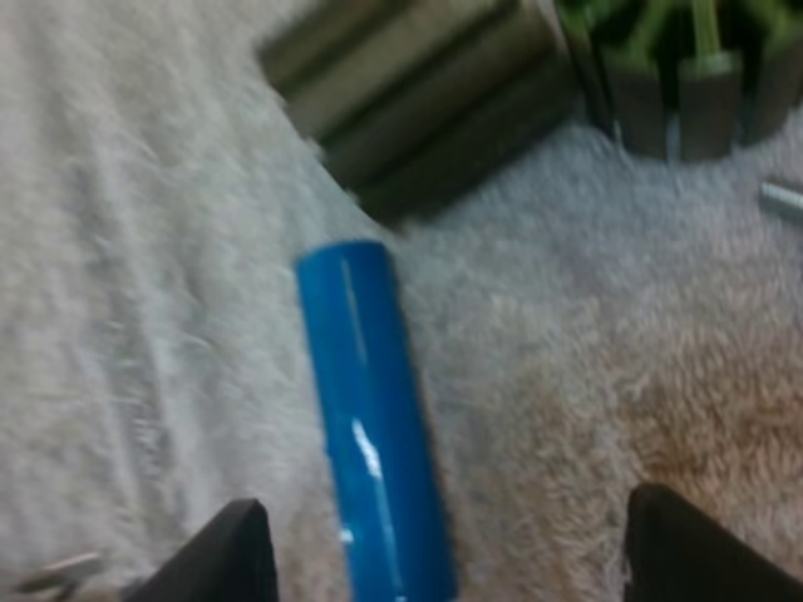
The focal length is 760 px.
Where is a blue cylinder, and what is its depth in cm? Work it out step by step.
Location: (392, 511)
Edges: (327, 434), (420, 417)
Span in the image = √((420 − 327)² + (434 − 417)²) = 95 px
Physical span ≈ 1.7 cm
Depth = focal length × physical span ÷ span in the image = 760 × 1.7 ÷ 95 = 13.6 cm
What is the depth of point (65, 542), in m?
0.163
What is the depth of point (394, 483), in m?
0.129
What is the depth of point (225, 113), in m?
0.168
